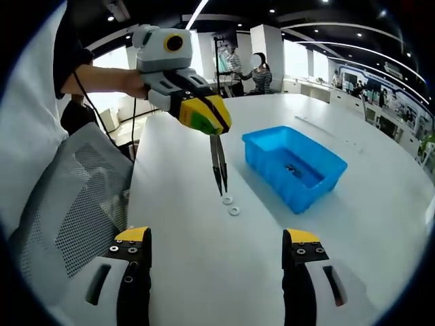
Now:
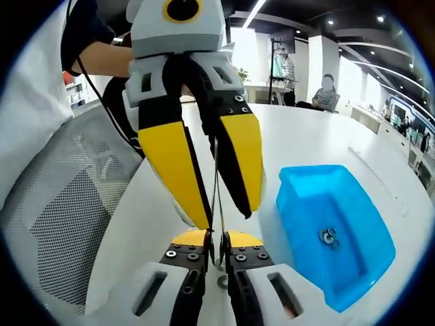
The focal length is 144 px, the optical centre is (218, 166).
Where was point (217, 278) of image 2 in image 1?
[227, 210]
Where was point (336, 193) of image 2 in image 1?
[288, 146]
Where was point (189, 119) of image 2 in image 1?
[158, 125]
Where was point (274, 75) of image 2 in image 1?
[220, 71]
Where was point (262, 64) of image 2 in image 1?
[207, 63]
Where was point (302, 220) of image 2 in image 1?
[265, 156]
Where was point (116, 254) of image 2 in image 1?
hidden
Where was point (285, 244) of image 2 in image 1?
[262, 180]
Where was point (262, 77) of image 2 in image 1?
[209, 74]
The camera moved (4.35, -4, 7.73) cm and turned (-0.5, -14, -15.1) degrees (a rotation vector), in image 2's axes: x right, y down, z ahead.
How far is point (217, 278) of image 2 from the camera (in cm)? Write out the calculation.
In image 1: (227, 210)
Lens distortion: too large to triangulate
Depth ≈ 10.7 cm
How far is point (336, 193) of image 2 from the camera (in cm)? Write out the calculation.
In image 1: (288, 146)
Lens distortion: too large to triangulate
Depth ≈ 16.5 cm
